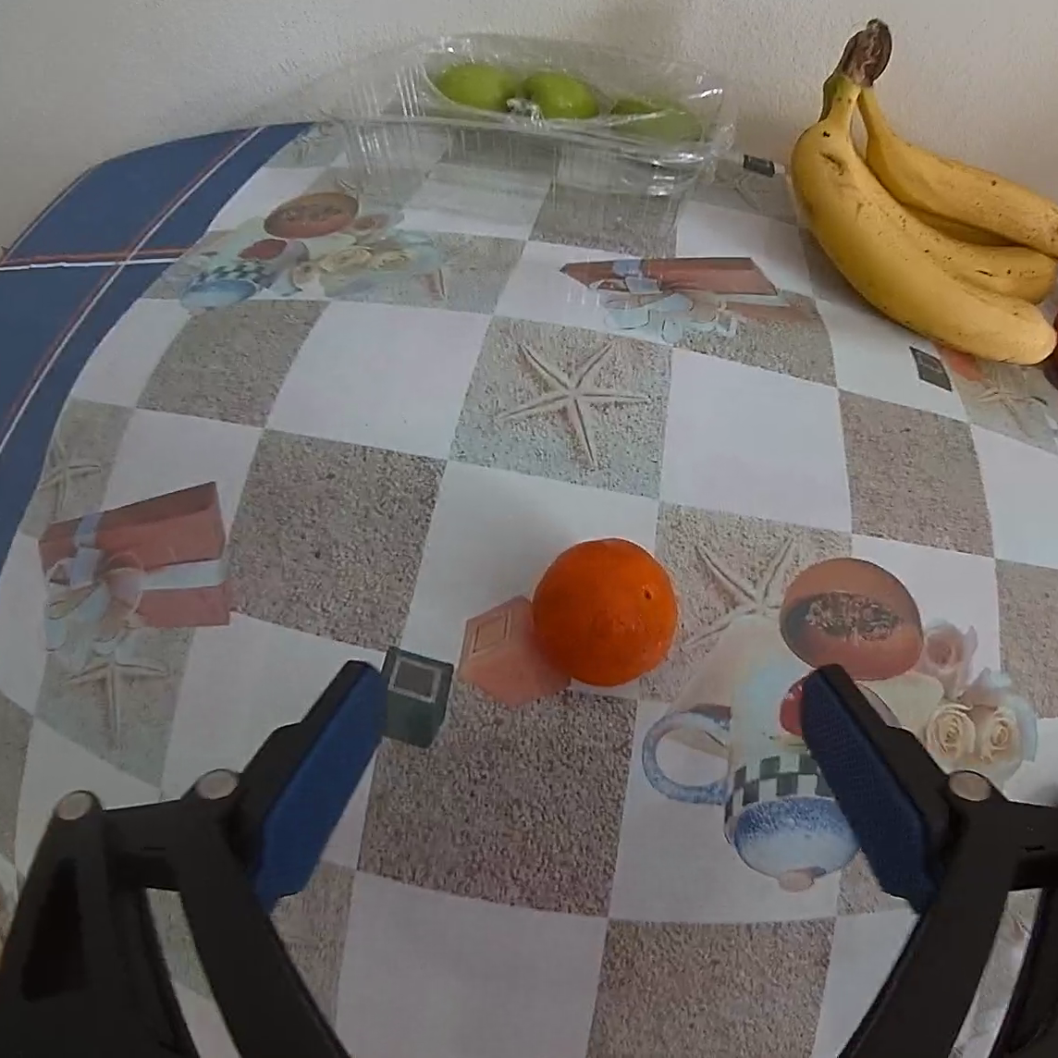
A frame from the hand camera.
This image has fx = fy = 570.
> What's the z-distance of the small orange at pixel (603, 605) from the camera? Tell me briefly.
Depth: 129 mm.
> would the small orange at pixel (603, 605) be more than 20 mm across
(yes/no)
Yes
